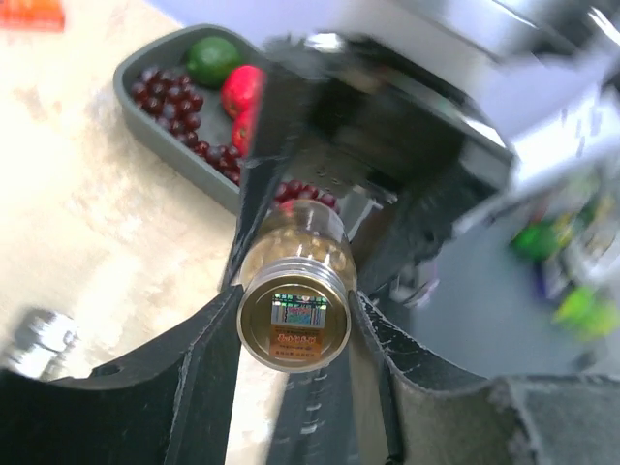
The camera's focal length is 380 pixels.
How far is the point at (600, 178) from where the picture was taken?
29.3 in.
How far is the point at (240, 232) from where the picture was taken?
6.7 in.
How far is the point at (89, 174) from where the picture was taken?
16.4 in.
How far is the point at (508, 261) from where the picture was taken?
29.2 in.
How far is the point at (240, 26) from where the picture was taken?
25.1 in.
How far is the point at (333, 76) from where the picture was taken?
5.4 in.
